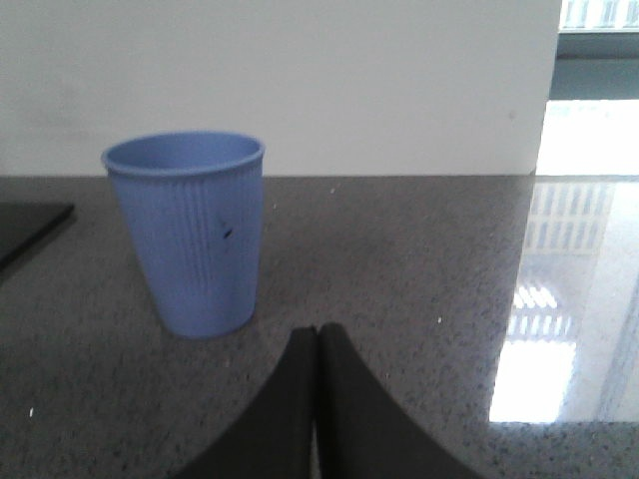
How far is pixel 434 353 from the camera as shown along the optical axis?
0.27 meters

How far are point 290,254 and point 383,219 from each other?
0.11 m

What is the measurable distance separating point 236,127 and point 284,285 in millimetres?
259

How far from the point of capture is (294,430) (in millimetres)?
67

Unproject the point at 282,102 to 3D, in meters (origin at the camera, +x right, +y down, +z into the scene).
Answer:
(-0.044, -0.136, 0.526)

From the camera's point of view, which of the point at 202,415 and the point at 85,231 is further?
the point at 85,231

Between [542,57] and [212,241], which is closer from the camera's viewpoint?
[212,241]

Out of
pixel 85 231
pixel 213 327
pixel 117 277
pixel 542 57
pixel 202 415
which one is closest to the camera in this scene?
pixel 202 415

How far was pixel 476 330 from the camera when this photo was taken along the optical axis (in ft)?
0.95

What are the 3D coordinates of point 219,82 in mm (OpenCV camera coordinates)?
(-109, -154, 516)

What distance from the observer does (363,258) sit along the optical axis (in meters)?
0.37

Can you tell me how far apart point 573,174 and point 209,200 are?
1.479 feet

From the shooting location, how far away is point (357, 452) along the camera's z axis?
0.06 m

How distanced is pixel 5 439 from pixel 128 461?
0.06m

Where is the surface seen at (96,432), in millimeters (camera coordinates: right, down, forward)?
(-101, 91, 220)

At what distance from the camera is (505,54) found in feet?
1.67

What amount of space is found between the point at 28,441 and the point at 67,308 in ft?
0.36

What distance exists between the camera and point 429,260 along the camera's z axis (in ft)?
1.21

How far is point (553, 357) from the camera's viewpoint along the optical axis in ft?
0.88

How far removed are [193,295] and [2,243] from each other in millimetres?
217

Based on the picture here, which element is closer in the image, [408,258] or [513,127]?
[408,258]

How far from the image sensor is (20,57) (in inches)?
19.60

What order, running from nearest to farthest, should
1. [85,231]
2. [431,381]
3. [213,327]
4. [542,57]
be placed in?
[431,381] < [213,327] < [85,231] < [542,57]
